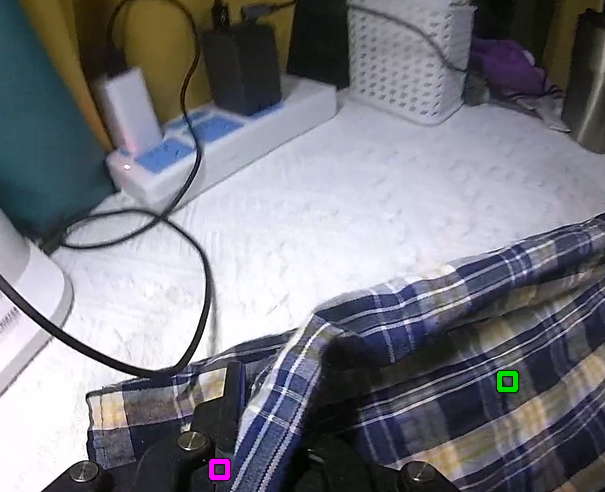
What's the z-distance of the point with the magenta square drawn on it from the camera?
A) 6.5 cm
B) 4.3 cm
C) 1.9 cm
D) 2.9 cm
A
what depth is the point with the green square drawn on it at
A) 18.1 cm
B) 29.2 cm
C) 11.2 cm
C
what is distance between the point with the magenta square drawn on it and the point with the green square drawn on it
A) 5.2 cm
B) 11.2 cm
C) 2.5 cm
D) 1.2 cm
B
